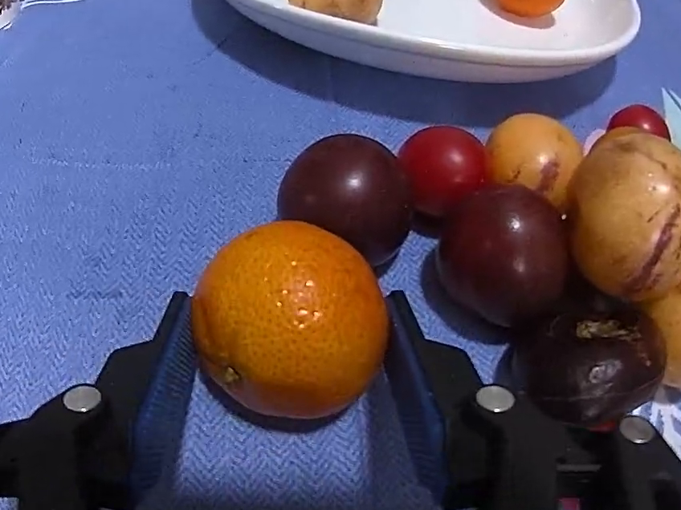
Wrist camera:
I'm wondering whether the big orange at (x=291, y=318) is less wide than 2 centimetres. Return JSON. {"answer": false}
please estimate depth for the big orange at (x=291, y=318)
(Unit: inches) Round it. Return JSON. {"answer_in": 4}
